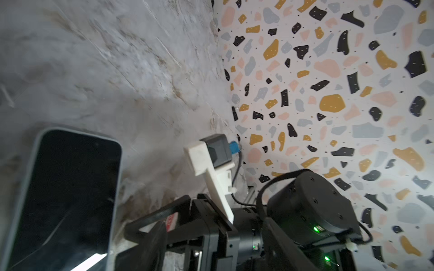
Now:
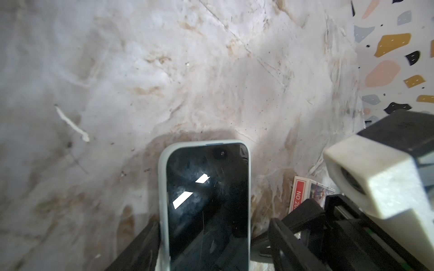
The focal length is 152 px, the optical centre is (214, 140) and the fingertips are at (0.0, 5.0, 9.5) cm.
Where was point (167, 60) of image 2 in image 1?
[90, 90]
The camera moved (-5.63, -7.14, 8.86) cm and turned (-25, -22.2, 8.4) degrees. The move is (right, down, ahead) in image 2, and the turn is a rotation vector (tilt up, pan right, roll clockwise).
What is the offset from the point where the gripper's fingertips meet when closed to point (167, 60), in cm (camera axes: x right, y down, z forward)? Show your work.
In image 1: (90, 90)
Lens distortion: small, but non-square pixels can throw off triangulation
Depth by eye ≈ 9.8 cm
Right of the camera ≈ -3.0 cm
Down from the camera ≈ -4.9 cm
Offset = (right, down, depth) − fingertips = (-3.0, -4.9, 9.8) − (0.0, 5.0, 9.5) = (-3.0, -9.9, 0.3) cm
Would the fingertips close on that exact spot? no
